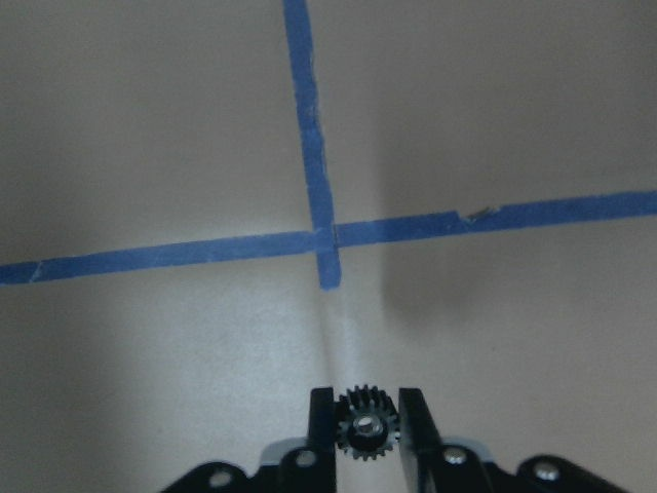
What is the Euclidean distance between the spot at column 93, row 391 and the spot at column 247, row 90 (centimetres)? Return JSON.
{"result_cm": 16.1}
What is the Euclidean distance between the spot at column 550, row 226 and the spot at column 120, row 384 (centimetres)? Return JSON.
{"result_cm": 20.6}
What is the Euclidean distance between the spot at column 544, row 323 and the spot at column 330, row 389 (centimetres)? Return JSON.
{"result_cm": 9.7}
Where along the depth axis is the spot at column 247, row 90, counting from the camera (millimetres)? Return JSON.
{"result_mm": 197}
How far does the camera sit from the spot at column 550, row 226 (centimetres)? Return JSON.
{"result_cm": 18.8}
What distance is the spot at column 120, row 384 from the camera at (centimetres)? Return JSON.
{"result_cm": 22.9}
